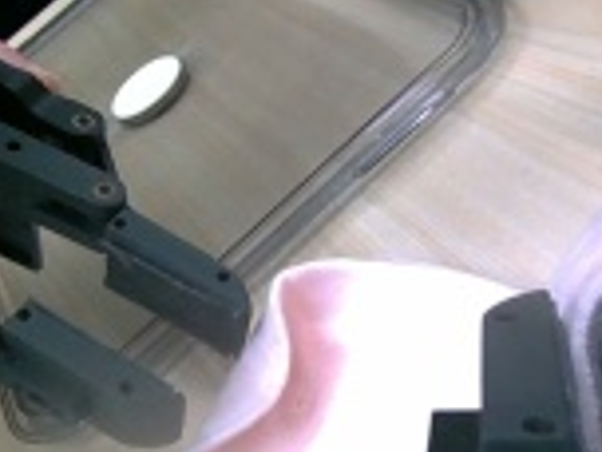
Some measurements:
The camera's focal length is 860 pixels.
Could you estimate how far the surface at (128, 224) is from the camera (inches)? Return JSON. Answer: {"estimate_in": 8.7}
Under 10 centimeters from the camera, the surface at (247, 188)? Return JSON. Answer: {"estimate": false}
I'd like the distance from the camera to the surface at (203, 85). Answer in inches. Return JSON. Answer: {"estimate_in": 14.7}
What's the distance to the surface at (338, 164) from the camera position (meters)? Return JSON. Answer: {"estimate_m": 0.275}
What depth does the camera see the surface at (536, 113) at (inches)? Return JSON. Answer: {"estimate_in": 9.7}
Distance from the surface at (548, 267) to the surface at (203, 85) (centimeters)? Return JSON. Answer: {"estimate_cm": 20.4}
